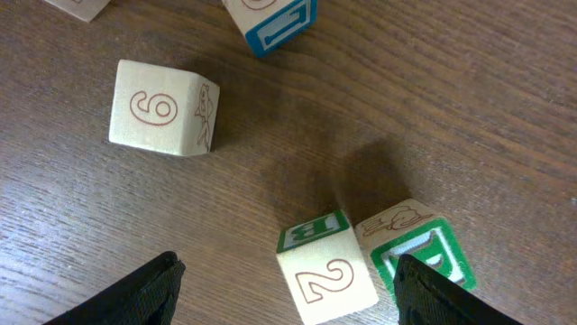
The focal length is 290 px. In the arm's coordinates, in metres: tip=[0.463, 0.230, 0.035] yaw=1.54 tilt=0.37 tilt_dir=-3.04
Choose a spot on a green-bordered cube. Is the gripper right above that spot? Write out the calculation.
Green-bordered cube: at (319, 255)
Spot straight below the gripper: (287, 254)
Error right in the picture ~ 0.011 m
Error up in the picture ~ 0.000 m
Picture right, in the arm's axes = (cos(yaw), sin(yaw)) = (cos(1.54), sin(1.54)) = (0.031, 1.000)
Picture up, in the arm's axes = (-sin(yaw), cos(yaw)) = (-1.000, 0.031)
Move = error right * picture right + error up * picture up = 0.011 * (0.031, 1.000) + 0.000 * (-1.000, 0.031) = (0.000, 0.011) m
Target = tip + move = (0.463, 0.230) + (0.000, 0.011) = (0.463, 0.241) m
Length of the move = sqrt(0.000**2 + 0.011**2) = 0.011 m
Lined up (within 0.02 m)? 0.011 < 0.02, so yes
